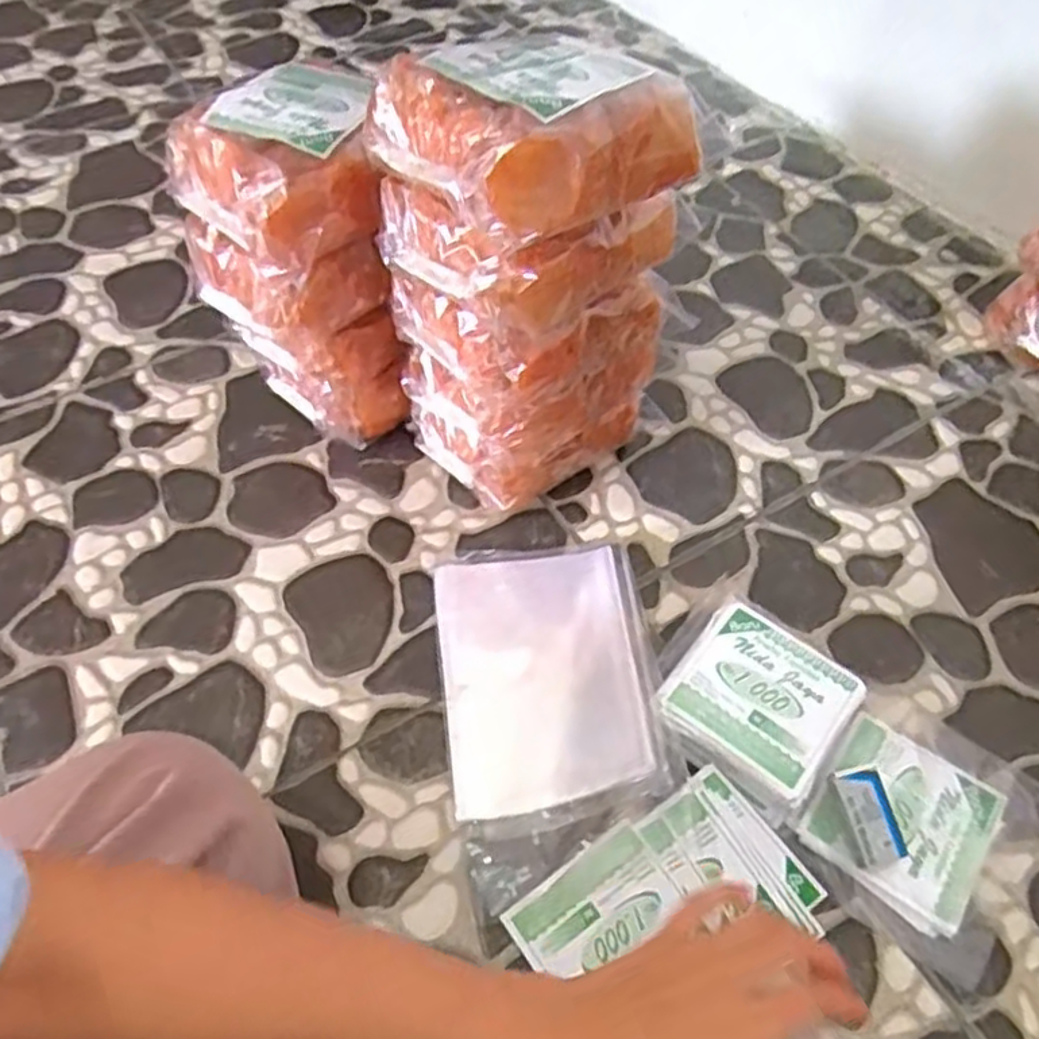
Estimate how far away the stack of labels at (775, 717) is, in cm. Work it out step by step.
Edges: (684, 652), (832, 753)
True size ~ 11.4 cm
Apparent size = sqrt((832 - 684)**2 + (753 - 652)**2) = 179 px
Focal length ~ 840 px
Distance = focal length * true size / apparent size = 840 * 11.4 / 179 = 53.5 cm
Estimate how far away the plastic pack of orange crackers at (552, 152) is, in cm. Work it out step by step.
Edges: (366, 145), (695, 111)
True size ~ 17.8 cm
Apparent size = sqrt((695 - 366)**2 + (145 - 111)**2) = 331 px
Distance = focal length * true size / apparent size = 840 * 17.8 / 331 = 45.2 cm
